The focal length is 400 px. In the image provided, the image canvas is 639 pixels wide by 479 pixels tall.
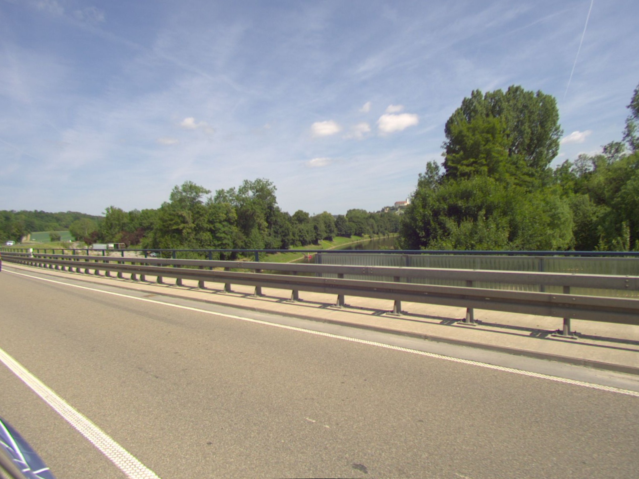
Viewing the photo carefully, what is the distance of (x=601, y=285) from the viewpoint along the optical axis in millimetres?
4996

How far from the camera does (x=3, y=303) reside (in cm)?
1066

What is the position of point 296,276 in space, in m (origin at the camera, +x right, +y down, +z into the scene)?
(-0.52, 0.81, 8.89)

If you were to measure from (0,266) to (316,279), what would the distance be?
71.8ft

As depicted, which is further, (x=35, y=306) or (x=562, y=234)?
(x=562, y=234)

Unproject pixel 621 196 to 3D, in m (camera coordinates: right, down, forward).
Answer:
(29.47, -4.06, 38.43)

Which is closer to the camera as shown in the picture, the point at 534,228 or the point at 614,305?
the point at 614,305

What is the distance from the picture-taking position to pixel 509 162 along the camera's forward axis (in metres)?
41.6

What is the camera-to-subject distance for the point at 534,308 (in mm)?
5324

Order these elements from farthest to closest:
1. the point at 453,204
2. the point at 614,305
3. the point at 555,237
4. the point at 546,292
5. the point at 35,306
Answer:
the point at 555,237, the point at 453,204, the point at 35,306, the point at 546,292, the point at 614,305

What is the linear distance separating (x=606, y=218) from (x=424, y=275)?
140 ft

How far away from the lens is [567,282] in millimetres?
5249

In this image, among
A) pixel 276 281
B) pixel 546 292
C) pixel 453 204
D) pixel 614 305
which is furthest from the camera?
pixel 453 204

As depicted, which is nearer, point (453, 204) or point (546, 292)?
point (546, 292)

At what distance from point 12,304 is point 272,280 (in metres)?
7.24

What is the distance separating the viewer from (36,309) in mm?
9650

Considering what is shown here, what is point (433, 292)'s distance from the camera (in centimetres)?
630

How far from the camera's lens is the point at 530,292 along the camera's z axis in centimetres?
533

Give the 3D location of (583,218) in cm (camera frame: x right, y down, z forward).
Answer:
(2833, -222, 4241)

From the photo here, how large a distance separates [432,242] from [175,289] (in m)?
19.2

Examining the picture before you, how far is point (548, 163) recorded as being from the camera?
254ft

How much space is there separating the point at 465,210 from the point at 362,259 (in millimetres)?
18795

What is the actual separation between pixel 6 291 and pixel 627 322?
1690 cm
